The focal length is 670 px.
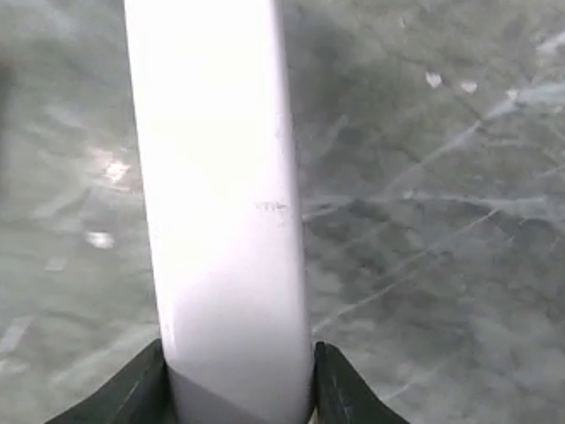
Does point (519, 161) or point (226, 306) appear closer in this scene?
point (226, 306)

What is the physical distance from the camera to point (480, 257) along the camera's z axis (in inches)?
8.55

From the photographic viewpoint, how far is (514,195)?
0.21 meters

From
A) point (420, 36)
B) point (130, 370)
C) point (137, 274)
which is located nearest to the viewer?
point (130, 370)

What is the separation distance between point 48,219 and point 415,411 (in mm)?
144

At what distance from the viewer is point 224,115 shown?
0.13 m

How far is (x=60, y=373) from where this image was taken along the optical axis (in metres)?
0.24

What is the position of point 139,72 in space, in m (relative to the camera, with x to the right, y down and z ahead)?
(-0.028, -0.027, 0.133)

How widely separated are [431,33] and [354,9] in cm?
2.4

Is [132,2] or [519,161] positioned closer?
[132,2]

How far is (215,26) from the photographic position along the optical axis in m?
0.13

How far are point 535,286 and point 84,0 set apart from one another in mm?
170

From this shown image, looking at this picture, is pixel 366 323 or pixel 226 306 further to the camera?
pixel 366 323

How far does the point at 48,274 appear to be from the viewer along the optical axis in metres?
0.24

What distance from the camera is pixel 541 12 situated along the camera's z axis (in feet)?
0.66

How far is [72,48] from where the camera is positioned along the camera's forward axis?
0.22 metres

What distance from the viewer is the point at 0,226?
23.5cm

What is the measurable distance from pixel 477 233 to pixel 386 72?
5.8 cm

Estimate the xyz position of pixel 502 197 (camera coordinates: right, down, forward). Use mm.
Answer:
(69, -4, 213)

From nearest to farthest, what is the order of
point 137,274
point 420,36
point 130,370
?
point 130,370, point 420,36, point 137,274

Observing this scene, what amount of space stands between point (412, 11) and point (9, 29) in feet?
0.42

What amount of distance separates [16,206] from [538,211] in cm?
17.4

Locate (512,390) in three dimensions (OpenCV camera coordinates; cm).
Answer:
(7.8, 6.0, 22.4)
